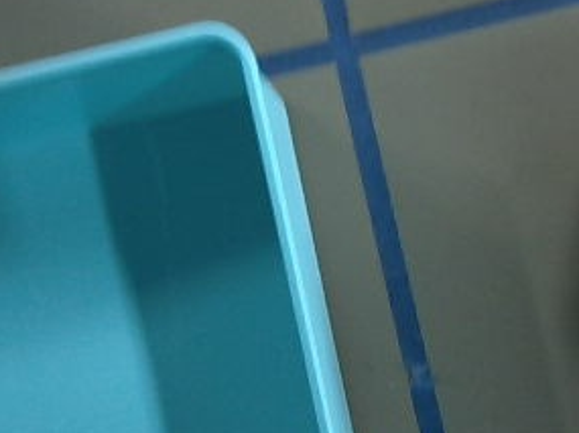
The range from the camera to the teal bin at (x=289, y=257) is 11.4 in.
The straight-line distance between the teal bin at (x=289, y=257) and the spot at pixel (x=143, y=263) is 5.1 in.
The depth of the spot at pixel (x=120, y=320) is 16.1 in.
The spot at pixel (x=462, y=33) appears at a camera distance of 15.0 in.
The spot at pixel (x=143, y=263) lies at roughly 16.0 in from the camera.
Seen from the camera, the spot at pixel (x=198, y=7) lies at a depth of 15.6 in.
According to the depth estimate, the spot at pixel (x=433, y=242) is 15.2 in from the camera.
